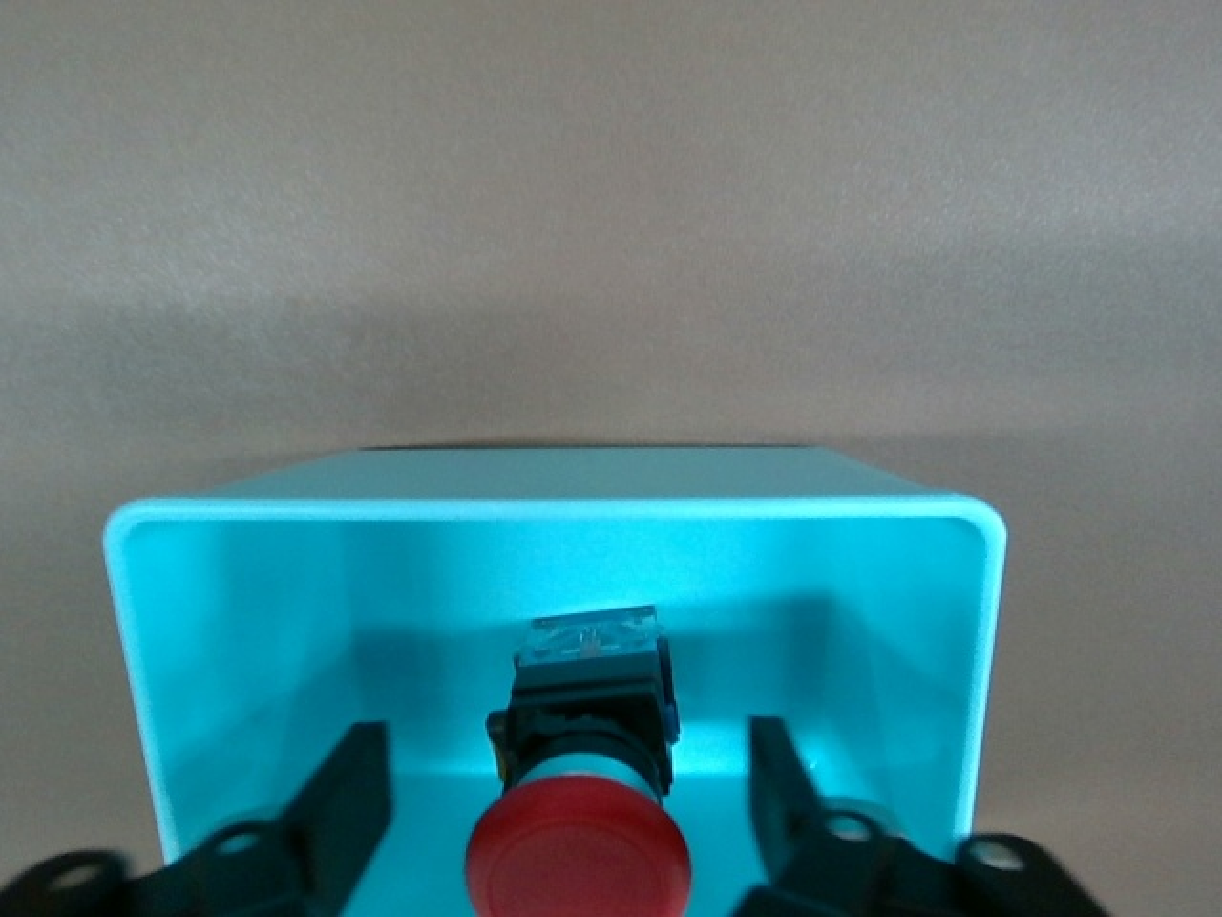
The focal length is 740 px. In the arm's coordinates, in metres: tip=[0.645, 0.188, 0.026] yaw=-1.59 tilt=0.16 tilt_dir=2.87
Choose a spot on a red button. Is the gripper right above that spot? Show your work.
Red button: at (579, 854)
Where the gripper would land: (570, 746)
Gap right in the image ~ 0.006 m
Gap up in the image ~ 0.011 m (measured parallel to the ground, though from here the point appears below the landing spot)
Image right, in the arm's axes = (cos(yaw), sin(yaw)) = (cos(-1.59), sin(-1.59)) = (-0.019, -1.000)
Image up, in the arm's axes = (-sin(yaw), cos(yaw)) = (1.000, -0.019)
Move = gap right * image right + gap up * image up = 0.006 * (-0.019, -1.000) + 0.011 * (1.000, -0.019) = (0.011, -0.006) m
Target = tip + move = (0.645, 0.188) + (0.011, -0.006) = (0.656, 0.182) m
Length of the move = sqrt(0.011**2 + (-0.006)**2) = 0.013 m
Lined up (within 0.02 m)? 0.013 < 0.02, so yes
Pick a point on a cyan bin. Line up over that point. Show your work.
Cyan bin: at (554, 512)
Where the gripper would land: (570, 746)
Gap right in the image ~ 0.003 m
Gap up in the image ~ 0.064 m
Image right, in the arm's axes = (cos(yaw), sin(yaw)) = (cos(-1.59), sin(-1.59)) = (-0.019, -1.000)
Image up, in the arm's axes = (-sin(yaw), cos(yaw)) = (1.000, -0.019)
Move = gap right * image right + gap up * image up = 0.003 * (-0.019, -1.000) + 0.064 * (1.000, -0.019) = (0.064, -0.004) m
Target = tip + move = (0.645, 0.188) + (0.064, -0.004) = (0.709, 0.184) m
Length of the move = sqrt(0.064**2 + (-0.004)**2) = 0.064 m
Lined up already (within 0.02 m)? 0.064 >= 0.02, so no
